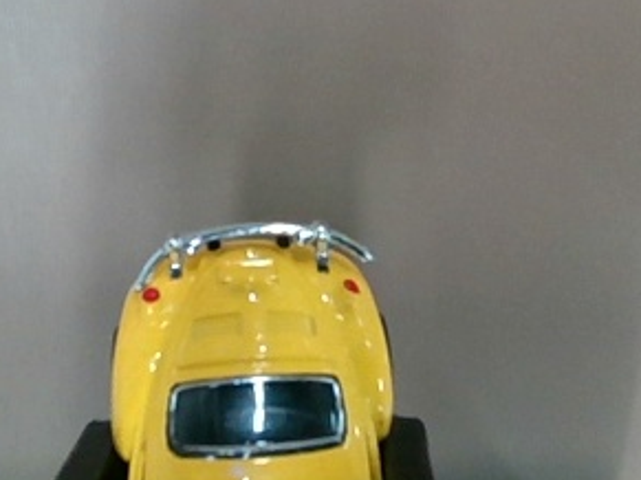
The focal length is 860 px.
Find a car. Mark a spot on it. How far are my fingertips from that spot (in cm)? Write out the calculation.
Where the fingertips would meet: at (250, 464), depth ≈ 16.4 cm
Car: at (256, 454), depth ≈ 12.0 cm
Ahead = object depth - fingertip depth = 12.0 - 16.4 = -4.4 cm
Right of the fingertips ≈ 0.4 cm
Down from the fingertips ≈ -1.8 cm
Straight-line distance = √(ahead² + right² + down²) = √((-4.4)² + 0.4² + (-1.8)²) = 4.8 cm
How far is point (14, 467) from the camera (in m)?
0.354
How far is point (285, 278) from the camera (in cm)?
13.5
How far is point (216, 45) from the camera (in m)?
0.344
